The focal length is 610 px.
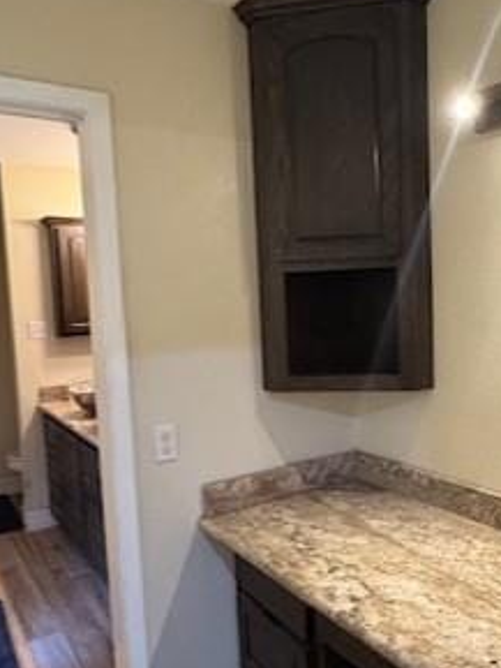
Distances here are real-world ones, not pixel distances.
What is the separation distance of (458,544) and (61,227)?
3.53 metres

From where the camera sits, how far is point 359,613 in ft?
4.33

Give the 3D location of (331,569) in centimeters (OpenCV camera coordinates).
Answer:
(22, 61, 154)

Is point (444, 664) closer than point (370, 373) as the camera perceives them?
Yes

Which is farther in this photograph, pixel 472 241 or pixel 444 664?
pixel 472 241

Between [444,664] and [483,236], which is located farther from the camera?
[483,236]

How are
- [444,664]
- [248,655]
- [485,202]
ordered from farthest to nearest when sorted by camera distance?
[248,655], [485,202], [444,664]

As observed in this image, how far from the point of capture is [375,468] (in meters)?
2.20

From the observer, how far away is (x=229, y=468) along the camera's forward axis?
2.07 m

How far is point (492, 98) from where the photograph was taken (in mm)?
1637

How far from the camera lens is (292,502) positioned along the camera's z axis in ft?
6.79

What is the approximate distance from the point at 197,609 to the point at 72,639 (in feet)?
4.02

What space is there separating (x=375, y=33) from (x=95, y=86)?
0.85m

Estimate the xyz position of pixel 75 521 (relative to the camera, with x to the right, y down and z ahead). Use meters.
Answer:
(-1.05, 1.15, 3.84)

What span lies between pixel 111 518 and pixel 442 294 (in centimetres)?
125

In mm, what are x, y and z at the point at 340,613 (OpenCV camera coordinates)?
(207, 625, 1338)

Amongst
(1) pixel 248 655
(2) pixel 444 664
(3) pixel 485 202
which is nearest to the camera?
(2) pixel 444 664

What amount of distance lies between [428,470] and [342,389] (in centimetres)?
41

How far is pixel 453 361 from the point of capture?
1881mm

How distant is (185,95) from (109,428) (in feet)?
3.46

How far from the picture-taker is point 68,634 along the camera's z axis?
2987mm

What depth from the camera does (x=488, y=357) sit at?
5.78 ft

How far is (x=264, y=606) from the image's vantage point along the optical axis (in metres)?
1.88
